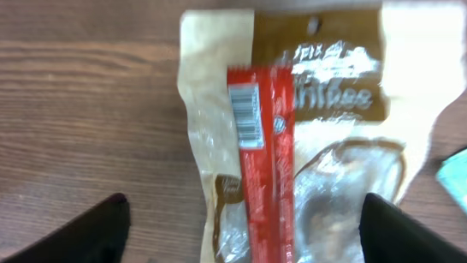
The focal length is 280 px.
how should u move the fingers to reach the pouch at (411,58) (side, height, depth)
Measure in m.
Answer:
right 0.089 / up 0.033 / forward 0.070
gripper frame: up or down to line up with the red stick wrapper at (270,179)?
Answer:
down
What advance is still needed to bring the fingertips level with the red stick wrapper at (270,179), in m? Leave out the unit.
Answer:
0.044
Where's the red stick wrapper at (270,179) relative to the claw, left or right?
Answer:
right
